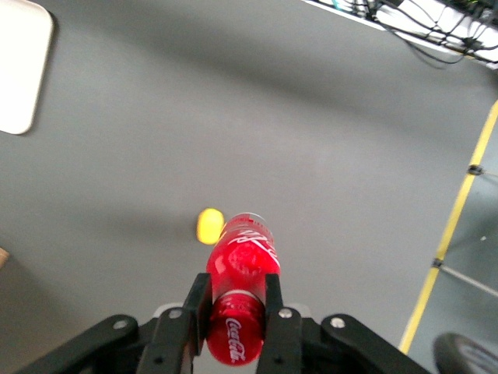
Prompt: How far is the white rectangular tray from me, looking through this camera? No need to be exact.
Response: 605 mm from the camera.

